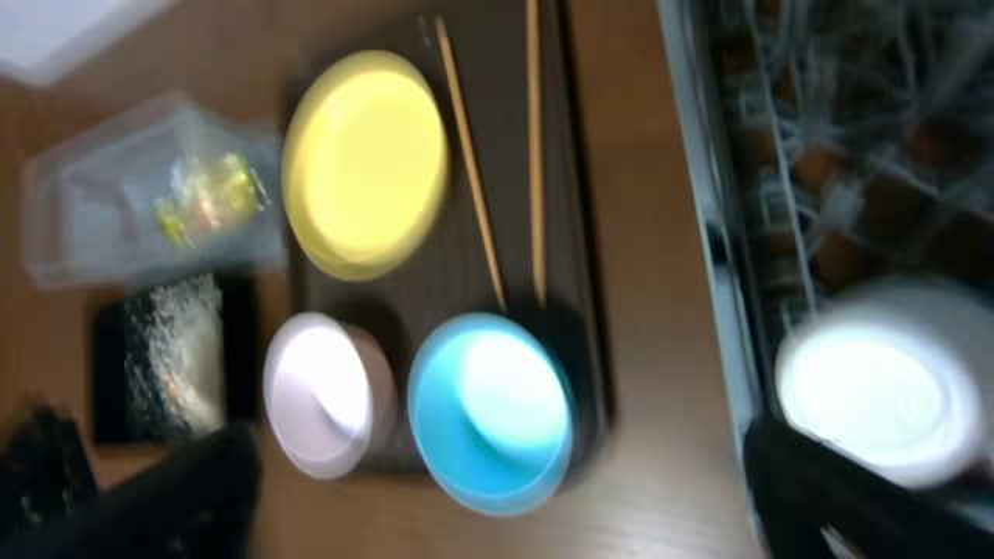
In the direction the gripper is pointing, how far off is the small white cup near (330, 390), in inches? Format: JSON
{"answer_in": 11.8}
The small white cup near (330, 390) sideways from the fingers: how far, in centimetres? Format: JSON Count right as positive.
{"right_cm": -15.0}
